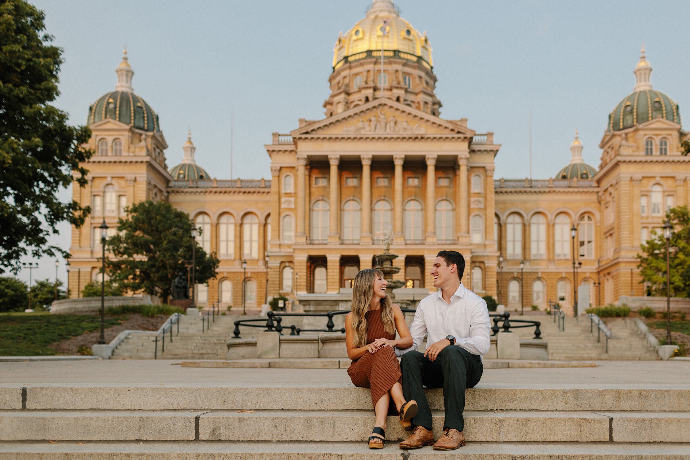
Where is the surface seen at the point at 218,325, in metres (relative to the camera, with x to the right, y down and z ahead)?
(-6.47, 4.89, 35.81)

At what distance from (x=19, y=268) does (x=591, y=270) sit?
198 feet

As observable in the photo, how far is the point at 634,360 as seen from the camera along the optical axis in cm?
2666

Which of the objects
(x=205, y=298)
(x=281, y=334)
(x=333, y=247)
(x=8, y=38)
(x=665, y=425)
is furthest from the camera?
(x=205, y=298)

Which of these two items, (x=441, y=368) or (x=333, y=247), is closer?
(x=441, y=368)

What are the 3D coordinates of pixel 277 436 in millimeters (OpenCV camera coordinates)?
(-650, 1998, 6801)

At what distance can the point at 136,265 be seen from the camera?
50.3 meters

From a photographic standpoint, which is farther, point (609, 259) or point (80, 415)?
point (609, 259)

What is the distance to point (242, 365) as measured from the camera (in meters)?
14.6

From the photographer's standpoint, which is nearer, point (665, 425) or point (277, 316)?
point (665, 425)

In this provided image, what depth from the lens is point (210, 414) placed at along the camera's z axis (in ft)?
22.9

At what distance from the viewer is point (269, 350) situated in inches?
667

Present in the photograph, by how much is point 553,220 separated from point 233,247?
3426 centimetres

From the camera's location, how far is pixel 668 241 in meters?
32.4

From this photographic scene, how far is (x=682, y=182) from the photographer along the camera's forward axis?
217 feet

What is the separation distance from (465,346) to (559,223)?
70.8 meters

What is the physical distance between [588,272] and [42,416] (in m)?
72.1

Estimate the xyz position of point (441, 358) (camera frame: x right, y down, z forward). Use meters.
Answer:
(0.96, 1.27, 6.98)

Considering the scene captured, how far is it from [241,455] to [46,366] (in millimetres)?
11630

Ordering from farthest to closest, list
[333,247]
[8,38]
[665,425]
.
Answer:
[333,247], [8,38], [665,425]

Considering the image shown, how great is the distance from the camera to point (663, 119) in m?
67.1

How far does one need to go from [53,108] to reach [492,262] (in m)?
45.6

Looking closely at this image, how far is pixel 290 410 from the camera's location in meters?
7.32
